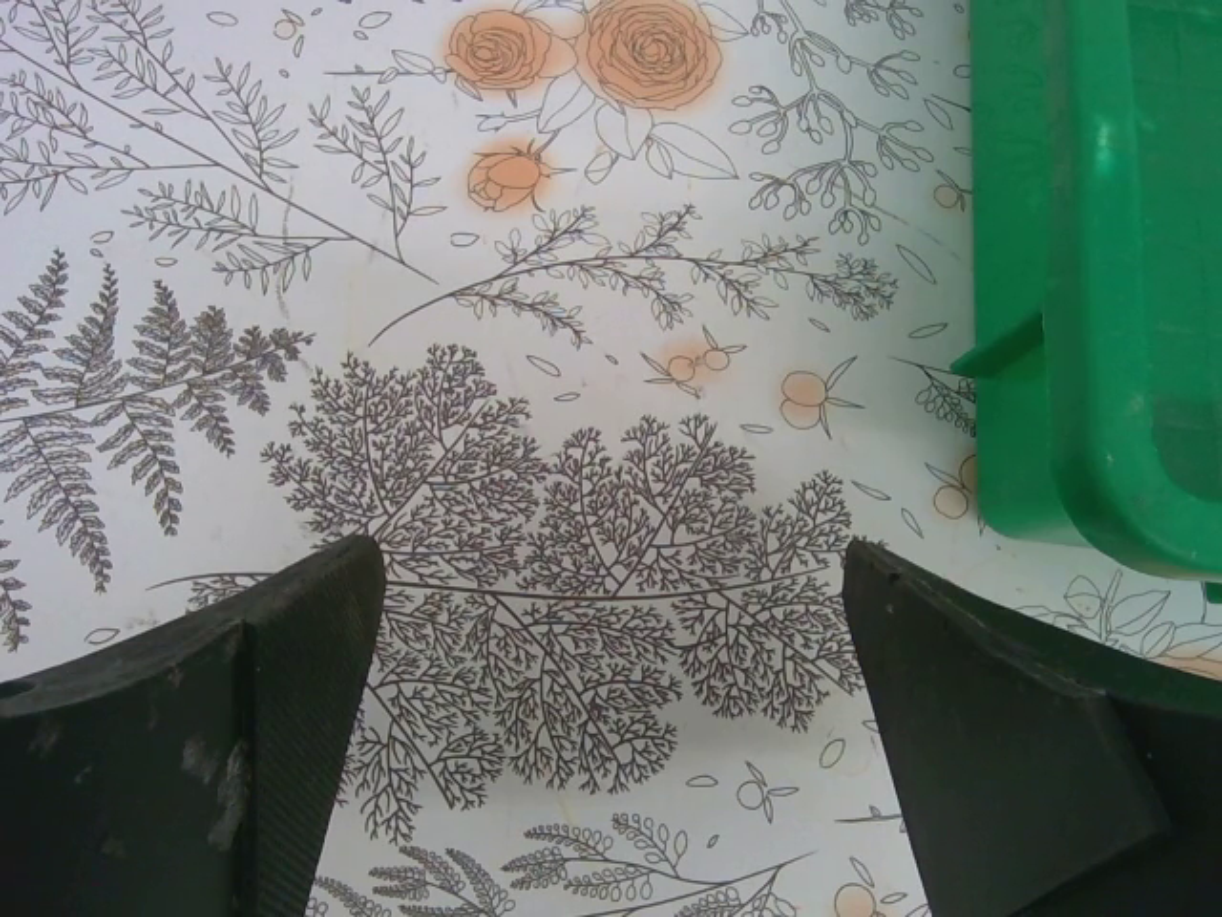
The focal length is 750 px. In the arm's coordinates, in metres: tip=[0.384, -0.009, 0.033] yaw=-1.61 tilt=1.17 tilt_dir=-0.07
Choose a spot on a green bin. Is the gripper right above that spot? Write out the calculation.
Green bin: pixel (1096, 94)
Where the gripper would land: (602, 569)
Gap right in the image ≈ 0.085 m
Gap up in the image ≈ 0.077 m
Image right, in the arm's axes = (cos(yaw), sin(yaw)) = (cos(-1.61), sin(-1.61)) = (-0.039, -0.999)
Image up, in the arm's axes = (-sin(yaw), cos(yaw)) = (0.999, -0.039)
Move = gap right × image right + gap up × image up = 0.085 × (-0.039, -0.999) + 0.077 × (0.999, -0.039) = (0.074, -0.088) m
Target = tip + move = (0.384, -0.009) + (0.074, -0.088) = (0.458, -0.097) m
Distance to move = √(0.074² + (-0.088)²) = 0.115 m
Lined up (within 0.02 m)? 0.115 ≥ 0.02, so no
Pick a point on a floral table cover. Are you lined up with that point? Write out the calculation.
Floral table cover: pixel (566, 297)
Where the gripper would land: (602, 569)
Gap right in the image ≈ -0.010 m
Gap up in the image ≈ 0.067 m
Image right, in the arm's axes = (cos(yaw), sin(yaw)) = (cos(-1.61), sin(-1.61)) = (-0.039, -0.999)
Image up, in the arm's axes = (-sin(yaw), cos(yaw)) = (0.999, -0.039)
Move = gap right × image right + gap up × image up = -0.010 × (-0.039, -0.999) + 0.067 × (0.999, -0.039) = (0.067, 0.007) m
Target = tip + move = (0.384, -0.009) + (0.067, 0.007) = (0.451, -0.002) m
Distance to move = √(0.067² + 0.007²) = 0.067 m
Lined up (within 0.02 m)? 0.067 ≥ 0.02, so no
